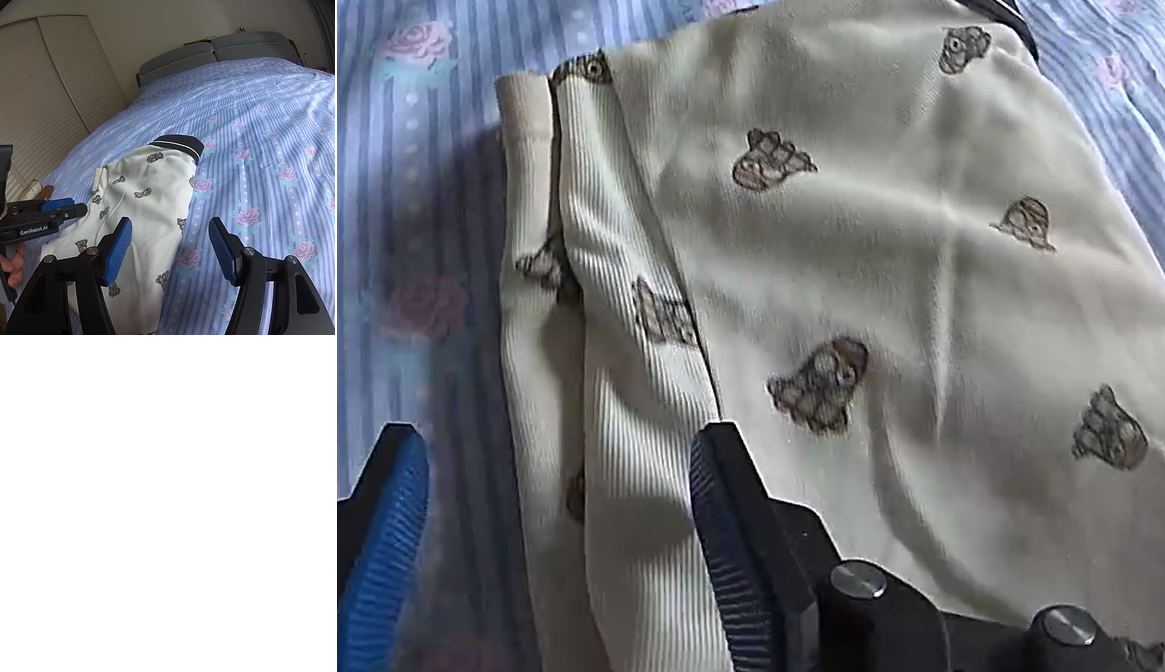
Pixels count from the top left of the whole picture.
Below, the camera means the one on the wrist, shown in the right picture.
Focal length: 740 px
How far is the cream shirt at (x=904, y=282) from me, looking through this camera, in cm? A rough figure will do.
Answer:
17 cm
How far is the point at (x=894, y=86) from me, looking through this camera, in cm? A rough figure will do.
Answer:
18 cm
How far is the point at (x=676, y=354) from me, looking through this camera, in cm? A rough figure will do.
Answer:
15 cm
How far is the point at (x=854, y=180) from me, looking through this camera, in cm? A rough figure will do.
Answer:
18 cm
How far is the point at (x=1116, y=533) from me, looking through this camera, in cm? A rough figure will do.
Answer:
15 cm
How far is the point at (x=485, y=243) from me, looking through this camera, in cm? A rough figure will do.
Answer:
17 cm
